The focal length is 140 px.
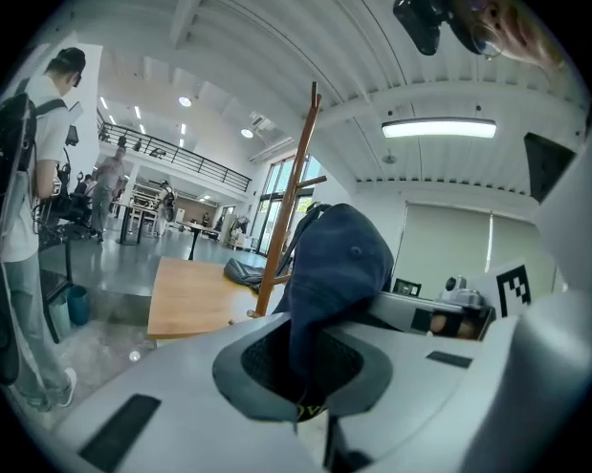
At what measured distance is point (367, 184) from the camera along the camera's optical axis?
117.83 inches

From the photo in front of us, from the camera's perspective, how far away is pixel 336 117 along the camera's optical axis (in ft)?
4.654

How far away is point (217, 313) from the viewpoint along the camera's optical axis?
1.903ft

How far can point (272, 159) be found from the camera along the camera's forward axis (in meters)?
6.332

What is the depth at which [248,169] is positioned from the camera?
677.9cm

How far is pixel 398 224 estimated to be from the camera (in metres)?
2.503

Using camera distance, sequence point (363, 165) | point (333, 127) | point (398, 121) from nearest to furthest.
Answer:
point (398, 121), point (333, 127), point (363, 165)

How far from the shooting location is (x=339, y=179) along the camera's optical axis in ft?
9.028

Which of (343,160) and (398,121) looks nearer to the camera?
(398,121)

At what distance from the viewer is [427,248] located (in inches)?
84.63

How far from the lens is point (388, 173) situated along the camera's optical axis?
244.8 centimetres

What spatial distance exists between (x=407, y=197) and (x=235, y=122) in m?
6.882

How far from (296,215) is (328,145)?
108.78 inches

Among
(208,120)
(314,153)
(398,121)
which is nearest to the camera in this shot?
(398,121)

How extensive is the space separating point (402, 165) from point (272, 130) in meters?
5.340

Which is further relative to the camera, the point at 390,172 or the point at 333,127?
the point at 390,172

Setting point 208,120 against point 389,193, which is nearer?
point 389,193

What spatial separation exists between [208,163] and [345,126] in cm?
629.4

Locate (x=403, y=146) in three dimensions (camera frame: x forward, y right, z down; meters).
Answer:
(1.650, 1.580, -1.343)

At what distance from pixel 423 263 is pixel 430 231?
2.048 feet

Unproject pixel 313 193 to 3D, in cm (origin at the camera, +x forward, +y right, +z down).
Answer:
(400.2, 48.8, -122.9)

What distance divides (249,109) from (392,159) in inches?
210.45

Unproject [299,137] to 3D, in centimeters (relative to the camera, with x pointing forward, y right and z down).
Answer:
(190.5, 5.6, -148.0)
